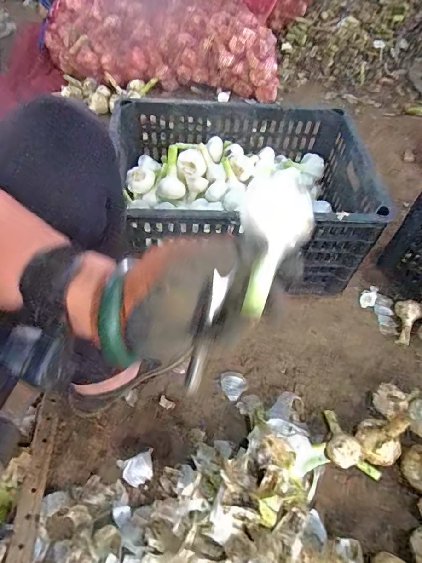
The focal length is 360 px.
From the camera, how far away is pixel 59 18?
1.03 m

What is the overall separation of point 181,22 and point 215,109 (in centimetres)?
51.0

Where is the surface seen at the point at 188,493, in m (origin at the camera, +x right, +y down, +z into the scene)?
(-0.028, 0.266, 0.459)

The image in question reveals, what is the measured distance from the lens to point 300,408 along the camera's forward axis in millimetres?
573

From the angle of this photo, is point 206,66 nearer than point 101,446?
No

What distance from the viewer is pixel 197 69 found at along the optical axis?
3.325 feet

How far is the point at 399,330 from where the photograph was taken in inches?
25.68

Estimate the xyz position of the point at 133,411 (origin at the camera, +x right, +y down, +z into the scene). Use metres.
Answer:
(-0.124, 0.208, 0.580)

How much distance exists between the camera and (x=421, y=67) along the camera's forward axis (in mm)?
1138

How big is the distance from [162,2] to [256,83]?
0.38 m

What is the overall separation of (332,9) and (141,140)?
972mm

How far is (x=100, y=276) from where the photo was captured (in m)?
0.26

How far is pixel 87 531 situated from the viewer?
0.48m

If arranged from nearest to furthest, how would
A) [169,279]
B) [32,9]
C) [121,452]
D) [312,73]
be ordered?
[169,279], [121,452], [312,73], [32,9]

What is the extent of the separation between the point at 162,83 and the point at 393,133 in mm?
712

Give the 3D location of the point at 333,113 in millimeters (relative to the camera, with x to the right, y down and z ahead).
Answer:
(234, -320, 670)

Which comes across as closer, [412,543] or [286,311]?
[412,543]

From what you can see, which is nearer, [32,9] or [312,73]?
[312,73]

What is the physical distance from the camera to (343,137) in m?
0.70

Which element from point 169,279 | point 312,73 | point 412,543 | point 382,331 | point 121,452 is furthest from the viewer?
point 312,73

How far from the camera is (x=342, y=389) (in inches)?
23.51

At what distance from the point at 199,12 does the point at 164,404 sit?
3.391 ft

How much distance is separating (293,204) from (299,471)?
442 millimetres
